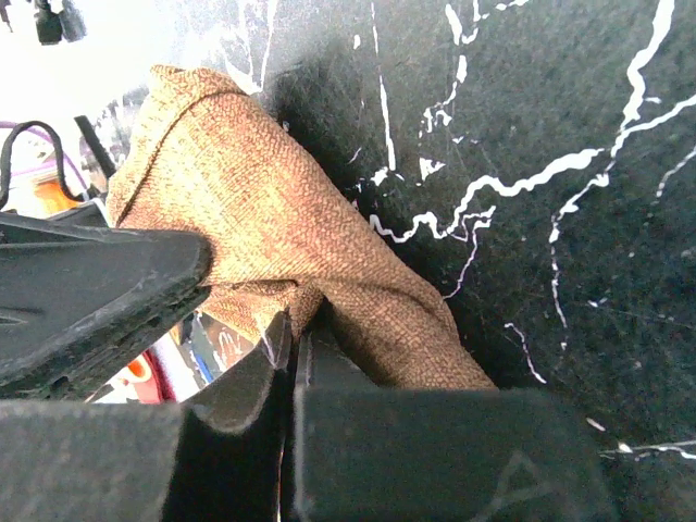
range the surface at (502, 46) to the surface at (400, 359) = 63 millimeters
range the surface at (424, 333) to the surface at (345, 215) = 31 millimeters
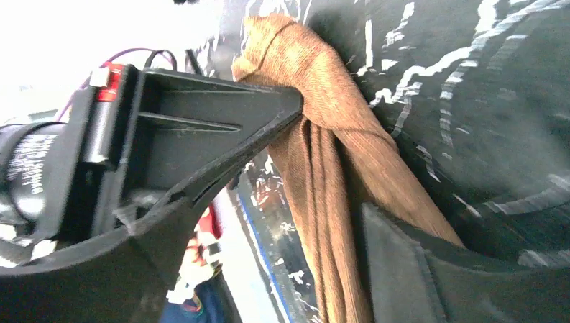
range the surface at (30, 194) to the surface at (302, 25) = 157 millimeters
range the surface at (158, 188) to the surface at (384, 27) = 121 millimeters
